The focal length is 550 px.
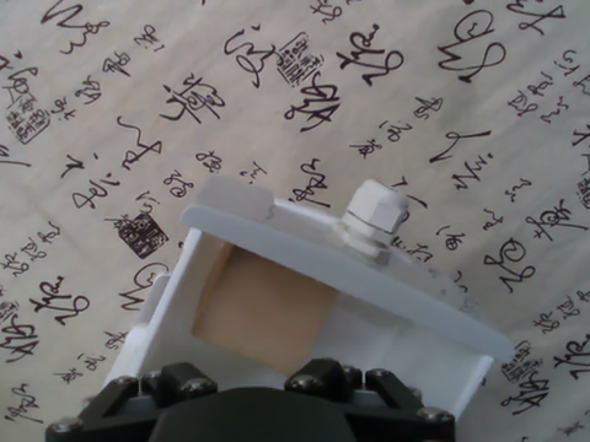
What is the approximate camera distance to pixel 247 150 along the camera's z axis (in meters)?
0.403

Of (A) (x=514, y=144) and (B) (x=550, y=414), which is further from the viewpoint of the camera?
(B) (x=550, y=414)

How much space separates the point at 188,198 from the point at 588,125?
29.5 cm

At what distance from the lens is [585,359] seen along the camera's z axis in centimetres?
46.3

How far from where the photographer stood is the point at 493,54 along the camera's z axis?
1.303 feet

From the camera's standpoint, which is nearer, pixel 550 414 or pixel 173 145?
pixel 173 145

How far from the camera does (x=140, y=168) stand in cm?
40.3

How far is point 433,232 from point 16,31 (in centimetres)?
33.2

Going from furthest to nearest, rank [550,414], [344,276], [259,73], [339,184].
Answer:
[550,414]
[339,184]
[259,73]
[344,276]

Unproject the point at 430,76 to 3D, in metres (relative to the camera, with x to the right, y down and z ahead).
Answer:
(0.095, -0.101, 0.396)

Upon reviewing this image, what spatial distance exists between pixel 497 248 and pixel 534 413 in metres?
0.148

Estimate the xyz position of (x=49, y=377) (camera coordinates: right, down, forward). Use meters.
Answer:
(-0.198, 0.127, 0.440)

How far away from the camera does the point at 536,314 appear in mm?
450

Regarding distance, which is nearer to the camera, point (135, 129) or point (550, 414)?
point (135, 129)

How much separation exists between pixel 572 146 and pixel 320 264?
27.1 centimetres

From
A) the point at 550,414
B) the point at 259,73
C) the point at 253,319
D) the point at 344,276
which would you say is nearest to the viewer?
the point at 344,276

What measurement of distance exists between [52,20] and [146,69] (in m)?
0.071

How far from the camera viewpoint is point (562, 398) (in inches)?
18.50

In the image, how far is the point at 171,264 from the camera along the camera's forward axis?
1.387 ft

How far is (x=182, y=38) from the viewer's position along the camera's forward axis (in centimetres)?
38.1

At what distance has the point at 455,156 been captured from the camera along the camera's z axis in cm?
41.3

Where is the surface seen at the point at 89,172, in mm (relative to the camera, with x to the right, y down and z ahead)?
(-152, -36, 401)
